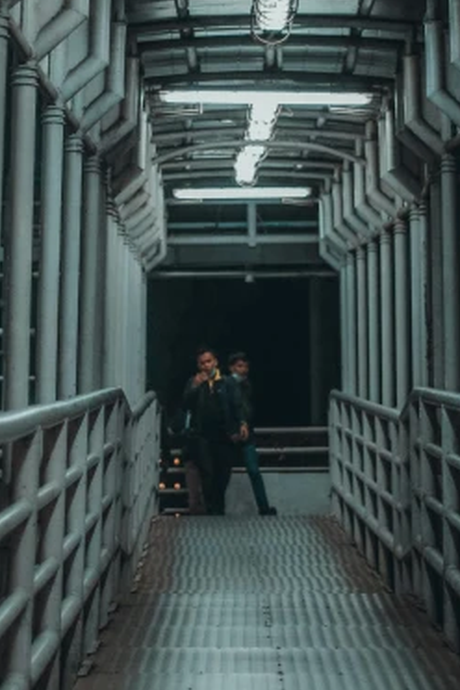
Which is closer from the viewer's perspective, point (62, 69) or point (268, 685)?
point (268, 685)

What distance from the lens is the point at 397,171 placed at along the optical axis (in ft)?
40.6

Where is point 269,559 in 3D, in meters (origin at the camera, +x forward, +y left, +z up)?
(10.71, -0.31, -1.70)

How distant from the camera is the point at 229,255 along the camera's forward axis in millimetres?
19788

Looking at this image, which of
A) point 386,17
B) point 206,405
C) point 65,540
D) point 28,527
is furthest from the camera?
point 206,405

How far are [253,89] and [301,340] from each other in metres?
10.5

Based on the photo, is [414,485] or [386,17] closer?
[414,485]

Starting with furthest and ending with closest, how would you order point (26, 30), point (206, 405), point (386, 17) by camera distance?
point (206, 405)
point (386, 17)
point (26, 30)

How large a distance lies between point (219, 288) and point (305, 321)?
59.8 inches

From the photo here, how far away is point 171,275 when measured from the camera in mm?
20066

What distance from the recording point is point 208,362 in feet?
44.4

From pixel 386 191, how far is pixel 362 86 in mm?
1569

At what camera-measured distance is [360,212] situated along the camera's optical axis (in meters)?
15.2

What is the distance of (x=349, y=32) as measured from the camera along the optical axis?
437 inches

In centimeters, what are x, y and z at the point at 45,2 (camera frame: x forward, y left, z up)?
(709, 99, 184)

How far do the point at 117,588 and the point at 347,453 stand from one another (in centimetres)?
483

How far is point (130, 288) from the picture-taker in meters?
14.7

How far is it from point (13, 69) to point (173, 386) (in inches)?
607

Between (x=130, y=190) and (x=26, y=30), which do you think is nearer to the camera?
(x=26, y=30)

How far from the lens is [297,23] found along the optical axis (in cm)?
1052

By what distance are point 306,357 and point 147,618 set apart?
1465 centimetres

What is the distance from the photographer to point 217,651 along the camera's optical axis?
656 cm

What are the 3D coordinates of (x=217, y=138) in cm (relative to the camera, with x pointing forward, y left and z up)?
(1499, 14, 233)
